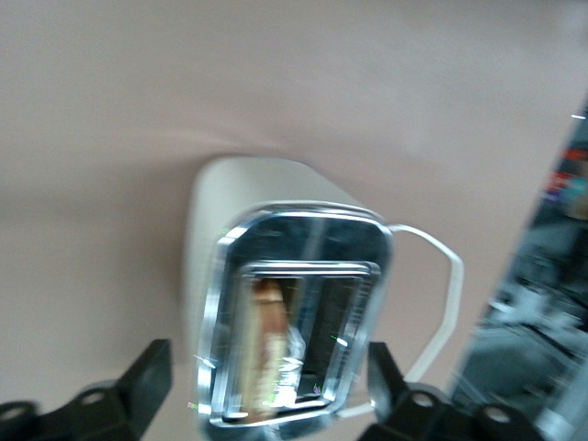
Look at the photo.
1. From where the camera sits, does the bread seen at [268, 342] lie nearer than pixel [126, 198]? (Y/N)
Y
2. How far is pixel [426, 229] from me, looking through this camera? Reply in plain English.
Looks like 54.4 cm.
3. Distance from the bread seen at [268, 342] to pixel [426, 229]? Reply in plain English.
About 37.2 cm, straight-line.
